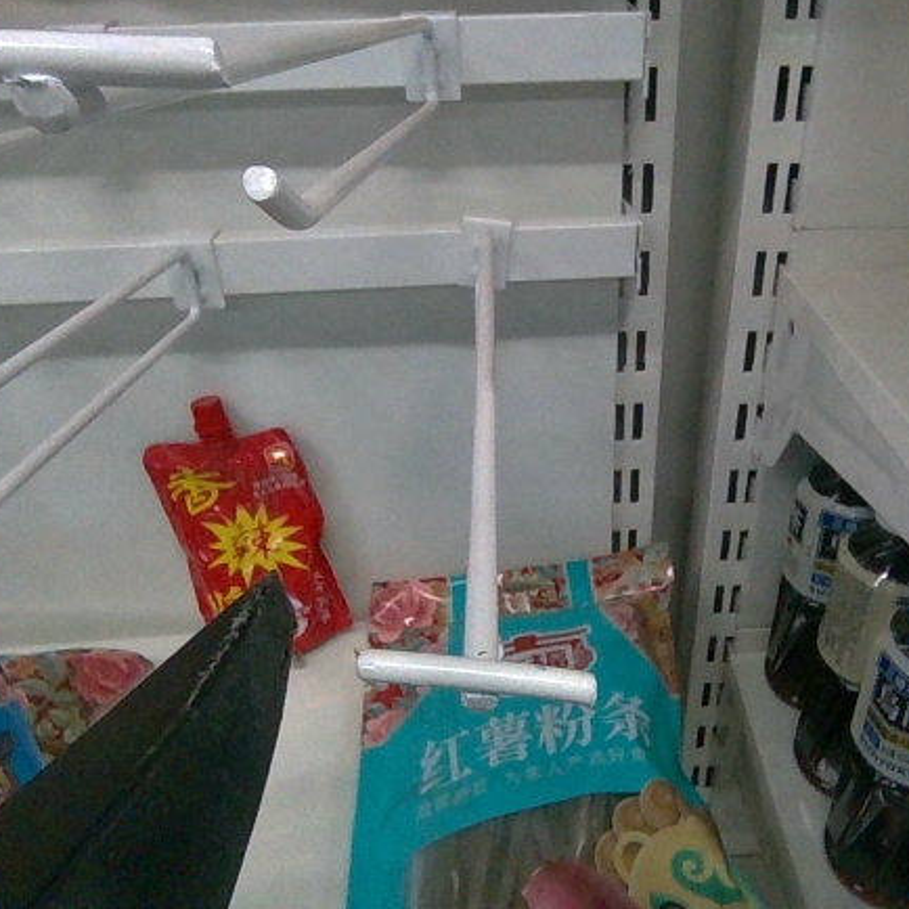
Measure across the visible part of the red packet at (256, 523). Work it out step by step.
True size ≈ 8.6 cm
Edge pixels: (184, 551), (317, 500)
Apparent size = √((317 − 184)² + (551 − 500)²) = 142 px
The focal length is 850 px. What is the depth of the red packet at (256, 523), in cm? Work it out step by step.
Depth = focal length × true size / apparent size = 850 × 8.6 / 142 = 51.5 cm
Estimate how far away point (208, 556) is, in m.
0.51
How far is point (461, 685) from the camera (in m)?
0.14
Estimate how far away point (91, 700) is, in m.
0.48
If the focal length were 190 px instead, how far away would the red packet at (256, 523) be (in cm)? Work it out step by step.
Depth = focal length × true size / apparent size = 190 × 8.6 / 142 = 11.5 cm
